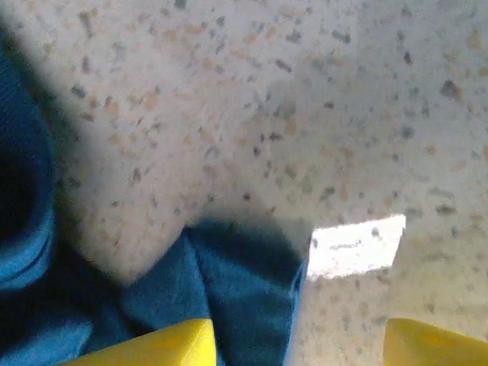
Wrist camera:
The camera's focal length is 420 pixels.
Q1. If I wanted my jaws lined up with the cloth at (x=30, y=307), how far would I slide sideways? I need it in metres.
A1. 0.066 meters to the left

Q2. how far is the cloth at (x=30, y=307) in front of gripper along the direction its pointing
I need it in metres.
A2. roughly 0.010 meters

